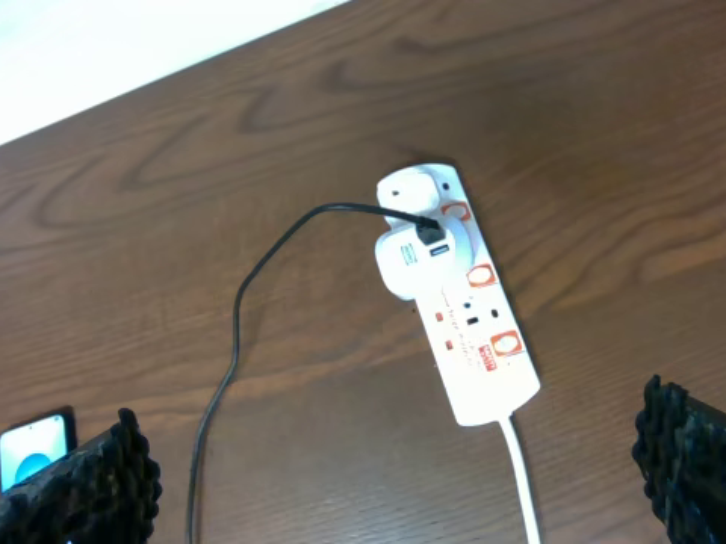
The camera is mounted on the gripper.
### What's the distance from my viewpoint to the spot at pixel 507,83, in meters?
It's roughly 0.427 m from the lens.

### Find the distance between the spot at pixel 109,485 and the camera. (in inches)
About 3.4 in from the camera.

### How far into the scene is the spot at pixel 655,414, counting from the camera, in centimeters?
Somewhere near 8.3 cm.

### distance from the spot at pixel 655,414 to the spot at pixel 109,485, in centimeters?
9.5 cm

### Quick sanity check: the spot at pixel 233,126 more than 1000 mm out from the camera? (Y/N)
N

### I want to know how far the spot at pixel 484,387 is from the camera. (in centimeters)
34.7 cm, roughly.

